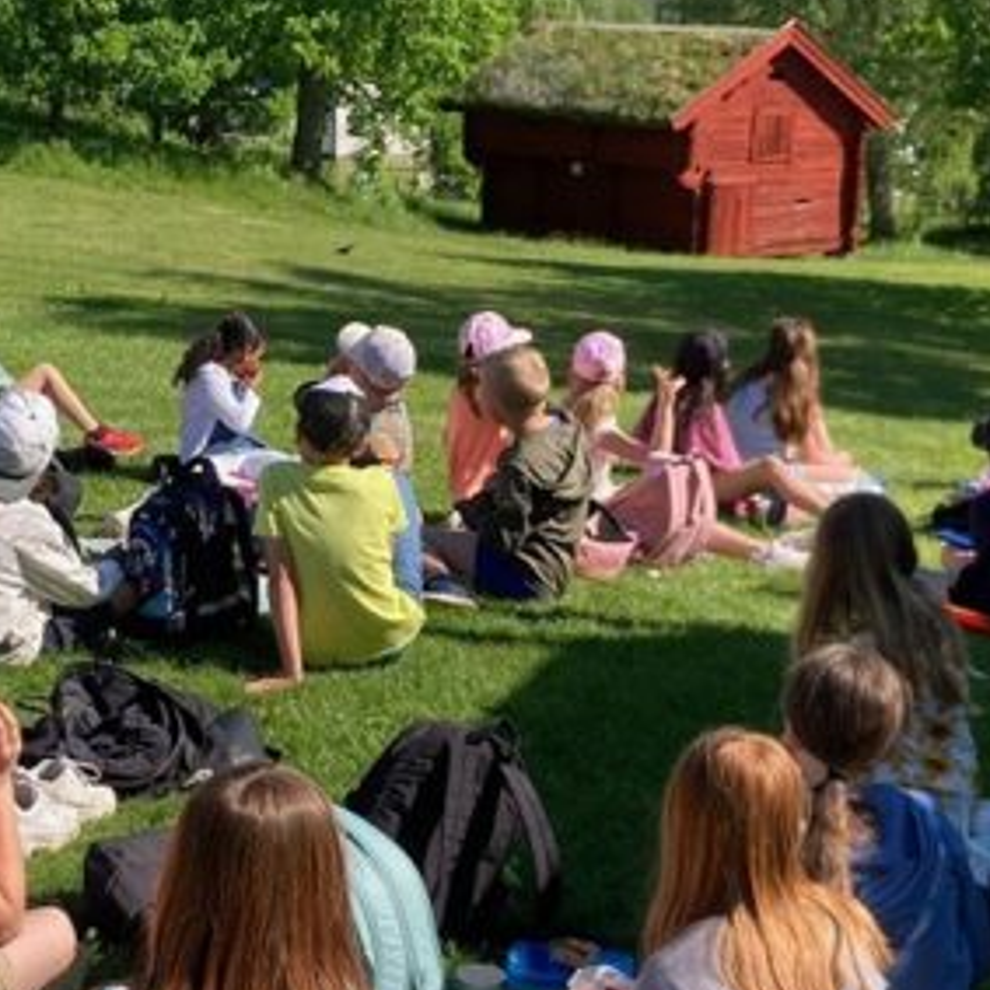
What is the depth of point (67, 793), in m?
6.906
